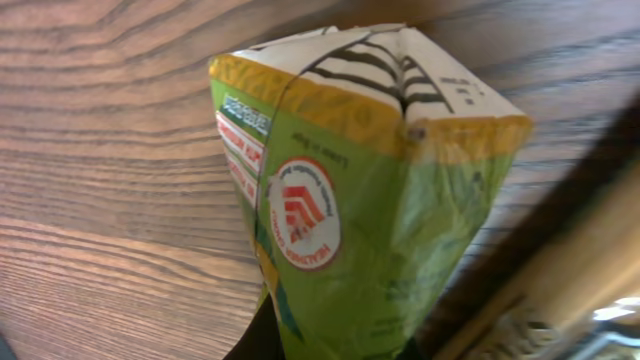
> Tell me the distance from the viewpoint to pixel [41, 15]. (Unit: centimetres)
Pixel [41, 15] is at a depth of 11.4 centimetres.
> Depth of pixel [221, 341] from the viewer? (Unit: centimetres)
Measured from the camera, pixel [221, 341] is 16.3 centimetres away.
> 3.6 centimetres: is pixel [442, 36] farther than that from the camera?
yes
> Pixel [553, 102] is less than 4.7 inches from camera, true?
yes
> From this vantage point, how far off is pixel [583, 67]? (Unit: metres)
Pixel [583, 67] appears at a camera distance of 0.073 metres.
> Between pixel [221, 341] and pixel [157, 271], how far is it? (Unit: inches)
Pixel [221, 341] lies at a distance from pixel [157, 271] of about 1.9 inches.
